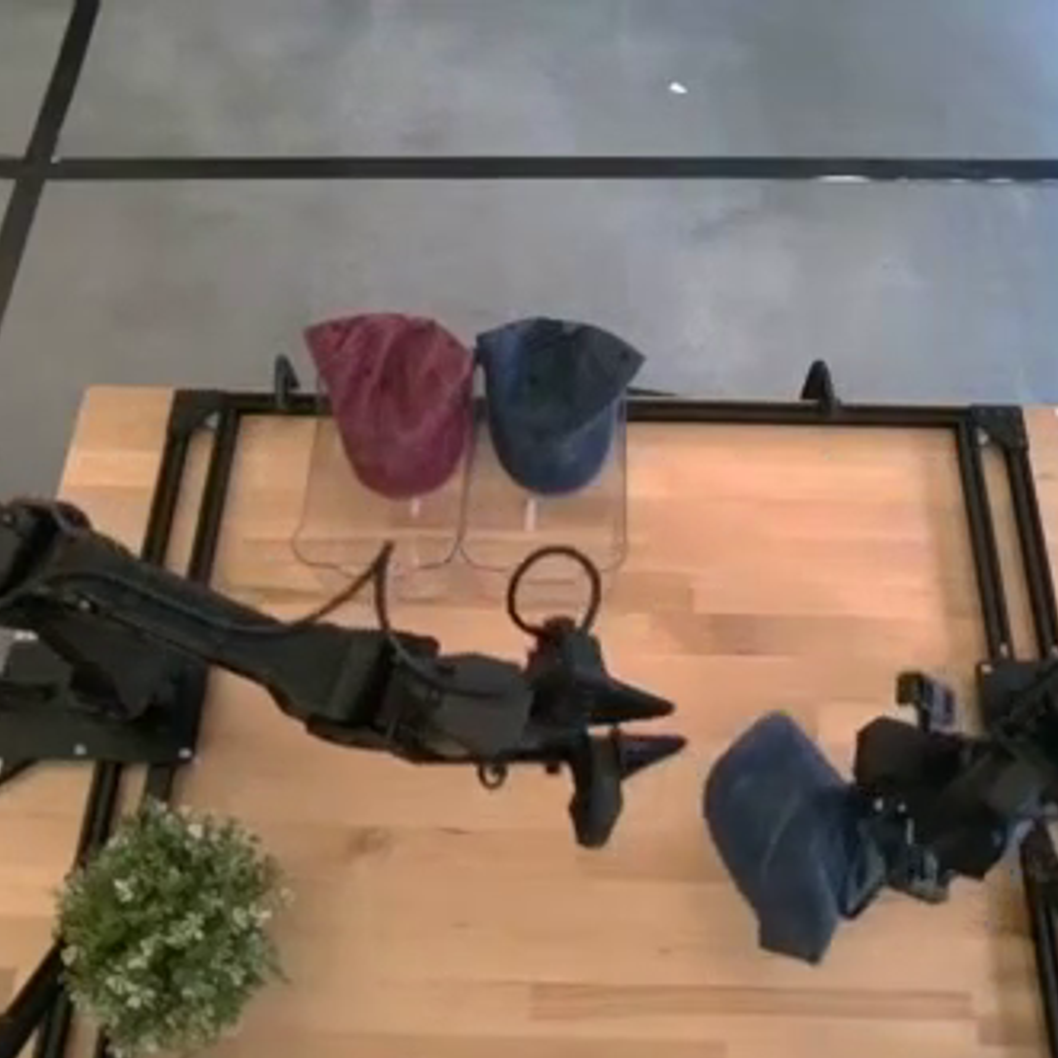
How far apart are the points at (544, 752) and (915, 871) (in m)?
0.303
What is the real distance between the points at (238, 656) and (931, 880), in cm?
53.8
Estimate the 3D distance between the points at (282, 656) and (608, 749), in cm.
23.0
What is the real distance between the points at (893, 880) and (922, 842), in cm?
4.5
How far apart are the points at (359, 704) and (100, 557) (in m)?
0.189
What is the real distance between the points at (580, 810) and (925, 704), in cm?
32.7
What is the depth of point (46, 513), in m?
0.692
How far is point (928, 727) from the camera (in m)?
0.838
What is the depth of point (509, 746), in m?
0.706
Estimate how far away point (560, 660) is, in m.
0.689
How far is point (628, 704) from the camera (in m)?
0.775
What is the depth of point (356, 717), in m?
0.678
